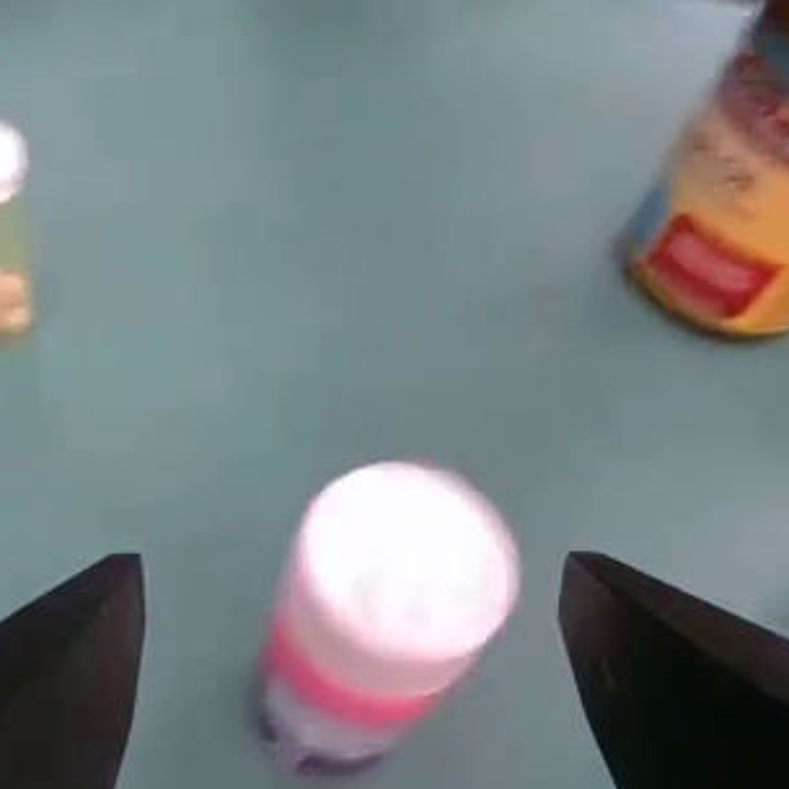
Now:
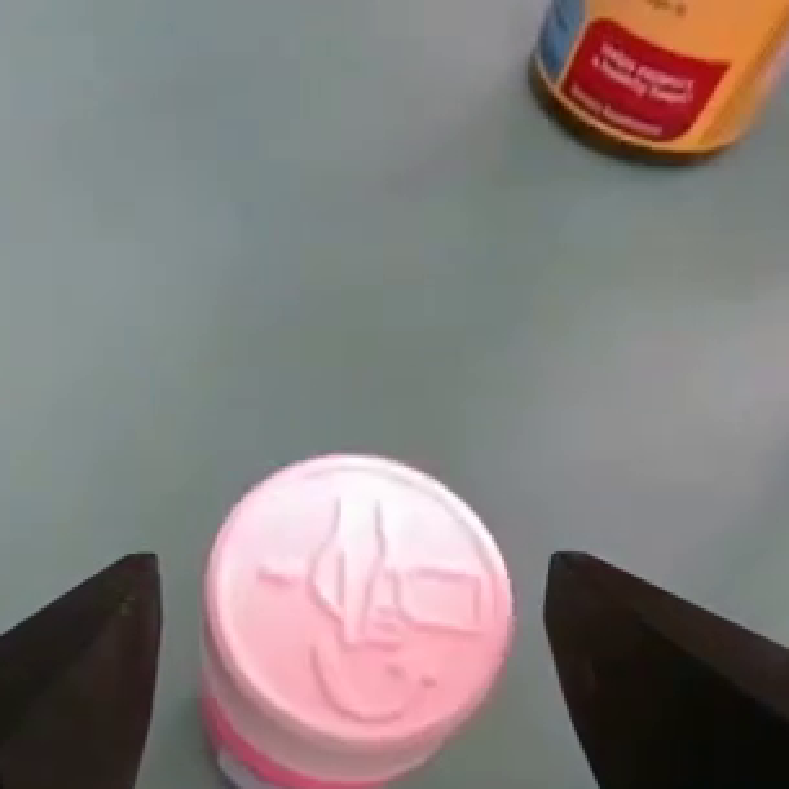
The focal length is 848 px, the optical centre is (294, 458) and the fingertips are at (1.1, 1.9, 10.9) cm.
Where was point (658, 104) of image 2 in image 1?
[719, 288]
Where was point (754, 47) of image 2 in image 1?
out of view
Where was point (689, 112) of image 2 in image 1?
[743, 299]
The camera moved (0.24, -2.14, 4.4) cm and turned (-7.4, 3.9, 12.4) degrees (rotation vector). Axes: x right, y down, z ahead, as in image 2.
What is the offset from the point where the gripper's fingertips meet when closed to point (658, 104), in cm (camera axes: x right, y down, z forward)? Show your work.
In image 1: (719, 288)
Lens distortion: small
With the camera's turn undone = (719, 288) rotated by (7.4, -3.9, -12.4) degrees = (607, 95)
Parallax in x = 607 − 658 = -51 px
Pixels from centre = 607 − 294 = 313 px
Depth = (focal length × move right − pixels from centre × move ahead) / parallax = (848 × 0.24 − 313 × 4.4) / (-51) = (203.52 − 1377.2) / (-51) = -1173.68 / (-51) = 23.0 cm
Right of the camera = (x − centre x) × depth / focal length = (658 − 294) × 23.0 / 848 = 9.9 cm
Down from the camera = (y − centre y) × depth / focal length = (104 − 458) × 23.0 / 848 = -9.6 cm
Offset = (right, down, depth) − fingertips = (9.9, -9.6, 23.0) − (1.1, 1.9, 10.9) = (8.8, -11.5, 12.1) cm
If I closed now, would that point be between the fingertips? no
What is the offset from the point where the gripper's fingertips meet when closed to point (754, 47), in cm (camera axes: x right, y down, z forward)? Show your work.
In image 1: out of view, so can't triangulate
Depth by eye ≈ 22.4 cm
Right of the camera ≈ 12.3 cm
Down from the camera ≈ -11.0 cm
Offset = (right, down, depth) − fingertips = (12.3, -11.0, 22.4) − (1.1, 1.9, 10.9) = (11.2, -12.9, 11.5) cm
If I closed now, would that point be between the fingertips? no
